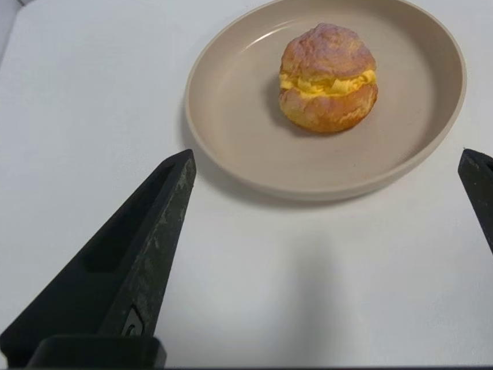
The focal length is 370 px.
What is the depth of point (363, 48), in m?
0.259
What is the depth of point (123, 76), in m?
0.363
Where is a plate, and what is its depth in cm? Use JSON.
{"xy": [239, 133], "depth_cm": 29.4}
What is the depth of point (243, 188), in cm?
26.9
